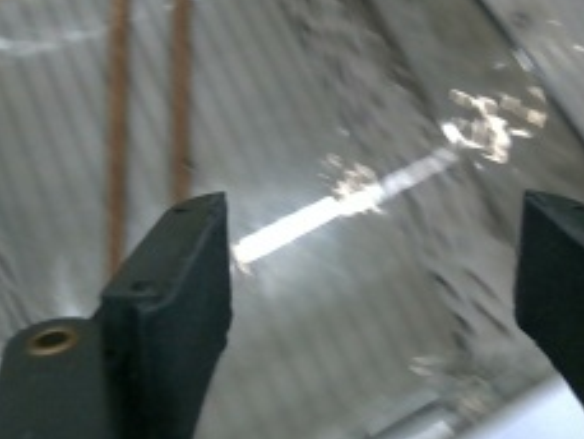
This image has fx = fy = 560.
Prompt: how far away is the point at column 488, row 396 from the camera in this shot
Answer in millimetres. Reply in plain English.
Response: The range from the camera to the point at column 488, row 396 is 156 millimetres.

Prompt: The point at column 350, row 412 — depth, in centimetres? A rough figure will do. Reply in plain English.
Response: Looking through the camera, the point at column 350, row 412 is about 22 centimetres away.

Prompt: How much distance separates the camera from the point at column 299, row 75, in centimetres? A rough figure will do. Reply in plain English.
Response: In camera coordinates, the point at column 299, row 75 has a depth of 26 centimetres.

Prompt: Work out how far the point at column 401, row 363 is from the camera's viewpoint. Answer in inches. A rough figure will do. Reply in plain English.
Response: From where the picture was taken, the point at column 401, row 363 is about 9 inches away.

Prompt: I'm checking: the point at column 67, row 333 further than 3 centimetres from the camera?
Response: Yes

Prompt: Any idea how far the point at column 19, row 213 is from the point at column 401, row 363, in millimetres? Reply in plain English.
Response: The vector from the point at column 19, row 213 to the point at column 401, row 363 has a length of 165 millimetres.

